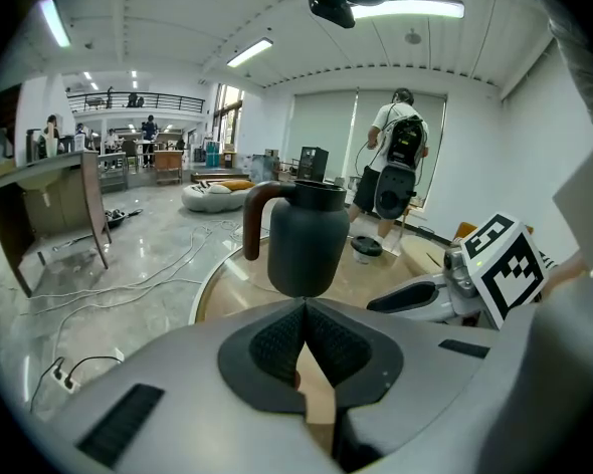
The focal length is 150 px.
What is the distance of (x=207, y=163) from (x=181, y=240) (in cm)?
501.1

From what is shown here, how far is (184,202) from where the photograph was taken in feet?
5.25

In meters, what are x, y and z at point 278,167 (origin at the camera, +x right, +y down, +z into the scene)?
(-0.476, -1.850, 3.770)

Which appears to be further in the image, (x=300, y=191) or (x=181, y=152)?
(x=181, y=152)

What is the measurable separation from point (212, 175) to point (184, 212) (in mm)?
2249

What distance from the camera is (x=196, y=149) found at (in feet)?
21.42

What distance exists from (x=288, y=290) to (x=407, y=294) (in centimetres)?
18.0

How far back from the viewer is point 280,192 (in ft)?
0.63

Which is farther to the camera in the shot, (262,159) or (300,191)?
(262,159)

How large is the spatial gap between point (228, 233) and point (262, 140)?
12.832 feet

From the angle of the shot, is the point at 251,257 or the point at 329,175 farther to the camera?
the point at 329,175

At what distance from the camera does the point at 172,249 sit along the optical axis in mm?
990

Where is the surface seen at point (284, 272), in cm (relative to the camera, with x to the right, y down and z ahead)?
(-1.8, 5.6, 23.7)

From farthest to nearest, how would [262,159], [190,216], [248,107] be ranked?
[248,107], [262,159], [190,216]

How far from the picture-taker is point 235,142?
489.4cm

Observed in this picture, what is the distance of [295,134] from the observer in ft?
11.26

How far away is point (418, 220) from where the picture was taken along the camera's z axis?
2.21 metres

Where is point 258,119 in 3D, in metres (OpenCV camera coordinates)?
(-1.195, -3.627, 3.857)

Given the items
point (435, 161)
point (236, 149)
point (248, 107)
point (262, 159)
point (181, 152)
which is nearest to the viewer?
point (435, 161)

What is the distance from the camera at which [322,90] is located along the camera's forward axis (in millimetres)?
2586

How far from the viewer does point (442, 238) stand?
6.494 ft

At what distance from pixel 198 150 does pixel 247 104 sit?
4383 mm

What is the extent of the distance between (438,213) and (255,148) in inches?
196.07
